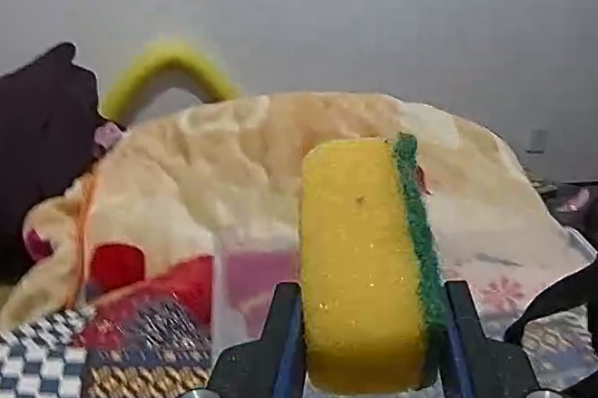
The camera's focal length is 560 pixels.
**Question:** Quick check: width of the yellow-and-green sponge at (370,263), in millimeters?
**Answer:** 29

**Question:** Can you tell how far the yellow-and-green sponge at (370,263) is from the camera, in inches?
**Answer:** 4.5

